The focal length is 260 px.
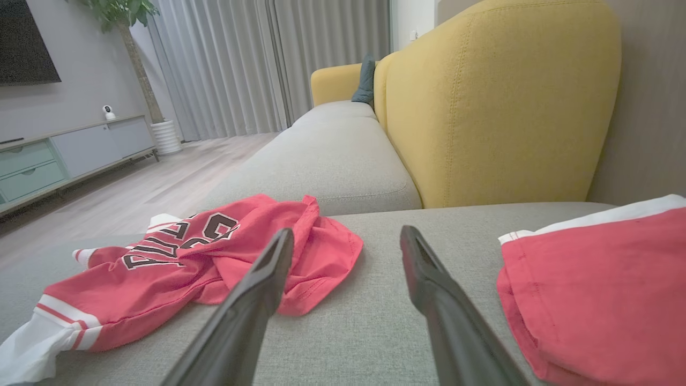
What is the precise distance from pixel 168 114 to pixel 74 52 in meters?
1.16

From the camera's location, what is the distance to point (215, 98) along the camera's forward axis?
11.614ft

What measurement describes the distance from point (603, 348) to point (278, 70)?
386.6 centimetres

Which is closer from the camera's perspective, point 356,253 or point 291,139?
point 356,253

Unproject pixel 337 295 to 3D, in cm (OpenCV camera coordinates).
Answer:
(-0.6, 7.8, 25.5)

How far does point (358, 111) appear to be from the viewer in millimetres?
1818

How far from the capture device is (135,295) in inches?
9.60

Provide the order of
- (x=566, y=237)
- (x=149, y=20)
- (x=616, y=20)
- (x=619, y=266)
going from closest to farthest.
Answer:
(x=619, y=266), (x=566, y=237), (x=616, y=20), (x=149, y=20)

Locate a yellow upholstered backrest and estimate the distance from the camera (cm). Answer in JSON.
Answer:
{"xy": [498, 107], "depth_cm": 44.0}

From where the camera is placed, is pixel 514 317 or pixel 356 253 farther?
pixel 356 253

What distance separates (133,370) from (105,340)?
37 millimetres

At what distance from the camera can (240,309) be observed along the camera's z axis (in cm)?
7.2

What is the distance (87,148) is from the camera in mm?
2048

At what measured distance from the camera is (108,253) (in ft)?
0.97

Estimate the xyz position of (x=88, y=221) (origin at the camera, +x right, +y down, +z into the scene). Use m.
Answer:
(-1.551, 0.043, 1.550)

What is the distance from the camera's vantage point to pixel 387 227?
1.210 ft

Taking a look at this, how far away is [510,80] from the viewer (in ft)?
1.38

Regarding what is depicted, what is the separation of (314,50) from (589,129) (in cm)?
351.5
